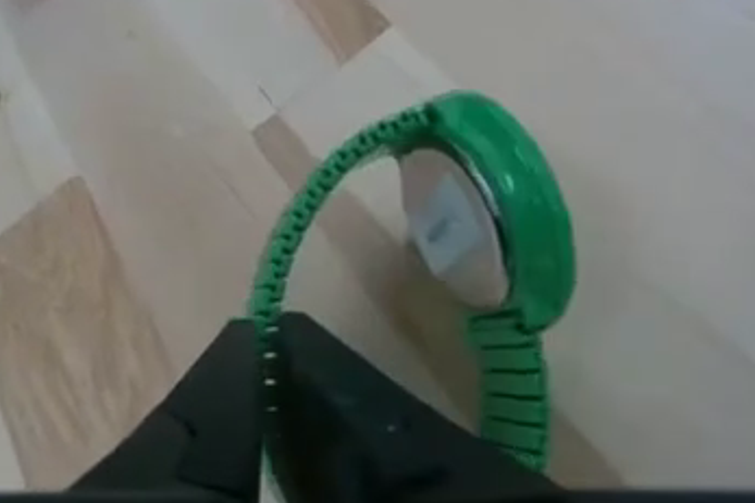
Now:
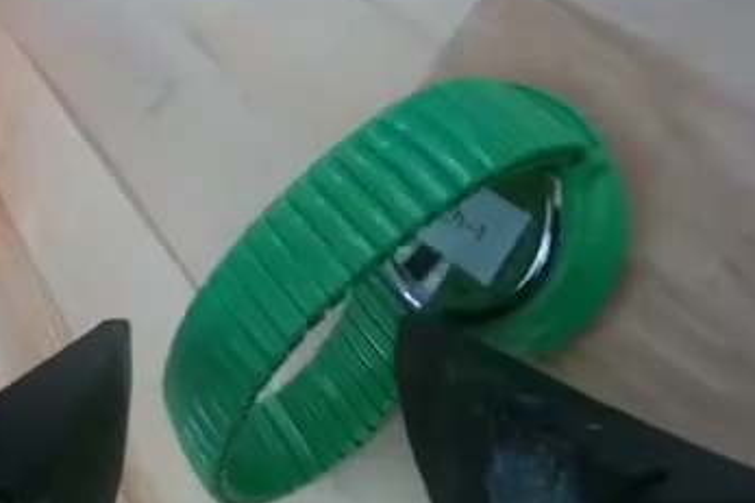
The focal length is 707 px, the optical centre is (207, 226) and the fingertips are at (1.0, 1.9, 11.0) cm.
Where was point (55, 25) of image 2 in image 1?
out of view
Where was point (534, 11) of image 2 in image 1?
[83, 219]
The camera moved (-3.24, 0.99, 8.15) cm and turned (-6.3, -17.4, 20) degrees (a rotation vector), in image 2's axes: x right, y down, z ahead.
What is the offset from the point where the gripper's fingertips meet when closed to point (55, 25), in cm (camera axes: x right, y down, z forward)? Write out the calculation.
In image 1: out of view, so can't triangulate
Depth ~ 23.2 cm
Right of the camera = (x - centre x) * depth / focal length = (55 - 207) * 23.2 / 707 = -5.0 cm
Down from the camera = (y - centre y) * depth / focal length = (25 - 226) * 23.2 / 707 = -6.6 cm
Offset = (right, down, depth) - fingertips = (-5.0, -6.6, 23.2) - (1.0, 1.9, 11.0) = (-6.0, -8.5, 12.2) cm
Between the fingers? no
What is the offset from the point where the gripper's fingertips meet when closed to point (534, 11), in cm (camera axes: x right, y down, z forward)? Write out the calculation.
In image 1: (83, 219)
Lens distortion: small
With the camera's turn undone = (83, 219) rotated by (6.3, 17.4, -20) degrees = (287, 148)
Shift in x = 287 - 534 = -247 px
Pixels from centre = 287 - 207 = 80 px
Depth = (focal length * move right - pixels from centre * move ahead) / shift = (707 * (-3.24) - 80 * 8.15) / (-247) = (-2290.68 - 652) / (-247) = -2942.68 / (-247) = 11.9 cm
Right of the camera = (x - centre x) * depth / focal length = (534 - 207) * 11.9 / 707 = 5.5 cm
Down from the camera = (y - centre y) * depth / focal length = (11 - 226) * 11.9 / 707 = -3.6 cm
Offset = (right, down, depth) - fingertips = (5.5, -3.6, 11.9) - (1.0, 1.9, 11.0) = (4.5, -5.5, 0.9) cm
Between the fingers? no
